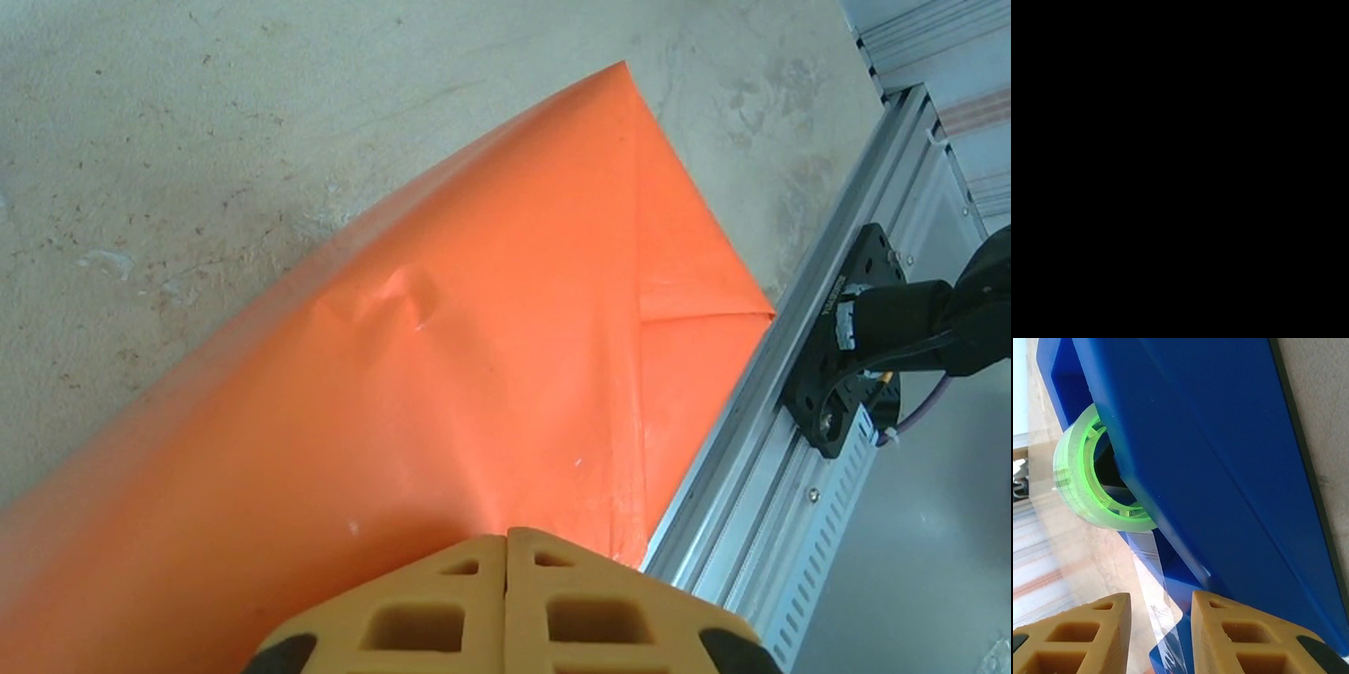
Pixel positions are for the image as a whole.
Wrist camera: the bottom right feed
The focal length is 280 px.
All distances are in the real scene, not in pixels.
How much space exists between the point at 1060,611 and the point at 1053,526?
346mm

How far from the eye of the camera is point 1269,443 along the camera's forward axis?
0.09 m

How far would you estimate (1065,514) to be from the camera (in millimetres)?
491

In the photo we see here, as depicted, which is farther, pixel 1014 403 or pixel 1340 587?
pixel 1014 403

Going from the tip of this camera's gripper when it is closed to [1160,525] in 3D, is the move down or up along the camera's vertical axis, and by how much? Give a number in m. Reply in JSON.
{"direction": "up", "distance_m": 0.028}

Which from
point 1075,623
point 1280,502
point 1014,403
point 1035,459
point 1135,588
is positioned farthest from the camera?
point 1035,459

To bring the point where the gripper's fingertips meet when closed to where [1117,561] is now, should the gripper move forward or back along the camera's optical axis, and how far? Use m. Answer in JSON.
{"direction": "forward", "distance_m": 0.237}

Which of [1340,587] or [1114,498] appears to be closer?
[1114,498]

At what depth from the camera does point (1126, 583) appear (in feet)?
1.09

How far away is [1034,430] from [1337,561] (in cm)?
50.5

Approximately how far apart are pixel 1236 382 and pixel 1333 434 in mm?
39

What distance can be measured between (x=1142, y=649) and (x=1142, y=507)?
36.0 centimetres

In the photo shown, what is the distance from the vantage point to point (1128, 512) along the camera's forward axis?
8.2cm

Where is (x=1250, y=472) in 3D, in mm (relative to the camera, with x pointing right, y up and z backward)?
(21, 10, -85)

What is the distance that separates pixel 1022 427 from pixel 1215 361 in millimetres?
640

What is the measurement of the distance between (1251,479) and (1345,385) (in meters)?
0.04

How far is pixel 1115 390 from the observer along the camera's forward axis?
6.6 cm

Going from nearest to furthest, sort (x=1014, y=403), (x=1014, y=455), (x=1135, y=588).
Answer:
(x=1135, y=588), (x=1014, y=403), (x=1014, y=455)

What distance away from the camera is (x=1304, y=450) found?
99 mm

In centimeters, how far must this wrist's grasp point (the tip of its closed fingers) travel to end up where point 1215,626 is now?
2.9

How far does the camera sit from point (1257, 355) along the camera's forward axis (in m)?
0.09

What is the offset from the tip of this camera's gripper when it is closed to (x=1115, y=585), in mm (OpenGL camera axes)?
(-86, -78, -286)

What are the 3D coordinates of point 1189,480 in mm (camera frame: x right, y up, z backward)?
(2, 7, -75)

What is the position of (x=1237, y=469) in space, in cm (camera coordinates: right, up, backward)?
(1.6, 1.1, -8.2)

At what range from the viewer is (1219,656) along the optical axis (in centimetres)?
5.7

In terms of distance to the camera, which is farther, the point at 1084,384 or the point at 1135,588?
the point at 1135,588

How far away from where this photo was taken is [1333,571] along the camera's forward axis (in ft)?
0.34
